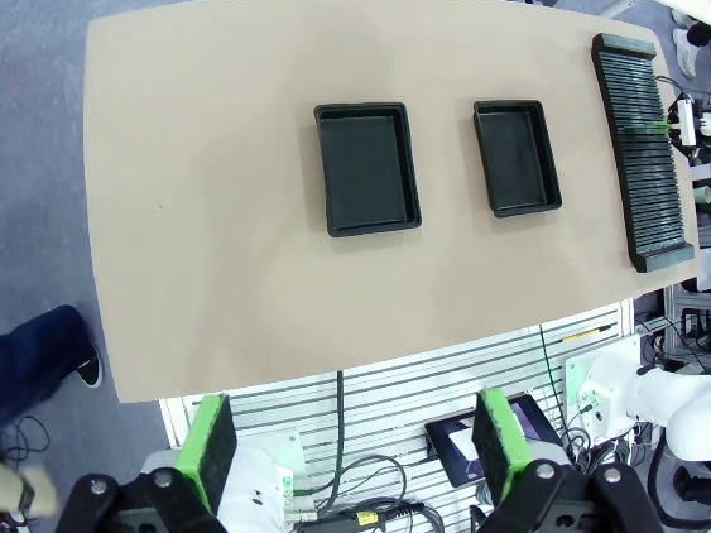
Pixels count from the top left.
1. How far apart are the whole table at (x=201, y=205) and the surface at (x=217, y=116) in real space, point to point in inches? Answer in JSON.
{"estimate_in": 5.2}
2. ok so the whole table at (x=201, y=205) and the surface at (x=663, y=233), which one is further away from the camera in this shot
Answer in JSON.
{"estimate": "surface at (x=663, y=233)"}
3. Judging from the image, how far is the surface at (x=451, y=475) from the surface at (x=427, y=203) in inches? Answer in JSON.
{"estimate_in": 18.7}
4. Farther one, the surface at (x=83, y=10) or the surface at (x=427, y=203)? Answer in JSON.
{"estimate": "surface at (x=83, y=10)"}
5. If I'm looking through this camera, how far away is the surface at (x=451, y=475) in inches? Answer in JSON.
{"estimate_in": 29.2}
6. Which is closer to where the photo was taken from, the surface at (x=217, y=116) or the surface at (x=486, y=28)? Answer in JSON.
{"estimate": "surface at (x=217, y=116)"}
